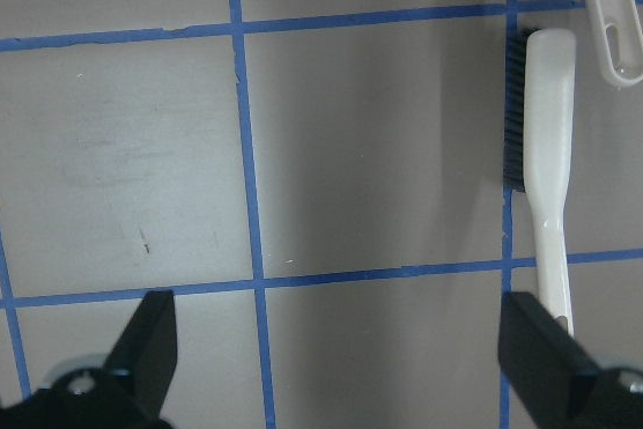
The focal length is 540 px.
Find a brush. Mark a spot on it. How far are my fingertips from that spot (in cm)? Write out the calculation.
Where the fingertips would meet: at (337, 305), depth ≈ 15.9 cm
Brush: at (541, 54), depth ≈ 42.6 cm
Ahead = object depth − fingertip depth = 42.6 − 15.9 = 26.7 cm
Right of the fingertips ≈ 18.0 cm
Down from the fingertips ≈ -13.2 cm
Distance = √(ahead² + right² + down²) = √(26.7² + 18.0² + (-13.2)²) = 34.8 cm
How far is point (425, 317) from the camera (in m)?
0.533
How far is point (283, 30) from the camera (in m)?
0.473
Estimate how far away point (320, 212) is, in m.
0.508
